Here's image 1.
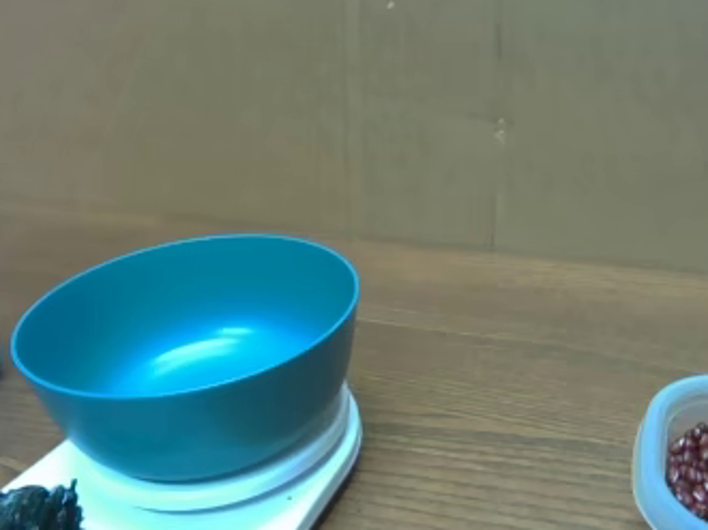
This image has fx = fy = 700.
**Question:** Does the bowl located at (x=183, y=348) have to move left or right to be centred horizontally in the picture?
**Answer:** Right.

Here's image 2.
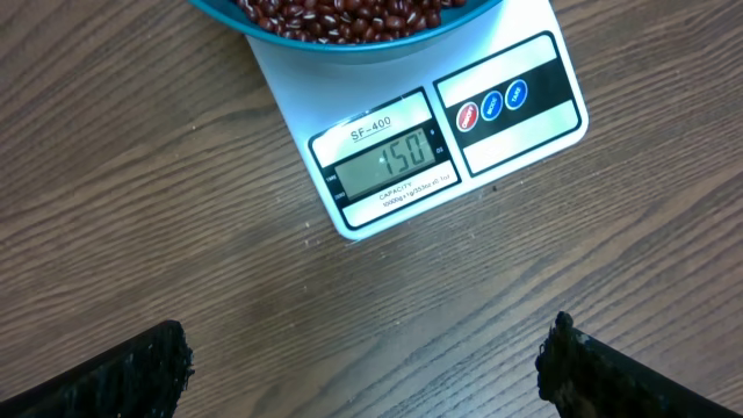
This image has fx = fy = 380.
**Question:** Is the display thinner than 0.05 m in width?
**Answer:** Yes.

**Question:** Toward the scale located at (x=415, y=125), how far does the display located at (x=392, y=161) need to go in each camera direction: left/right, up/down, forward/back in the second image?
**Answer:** 0.012 m right, 0.018 m up, 0.002 m back.

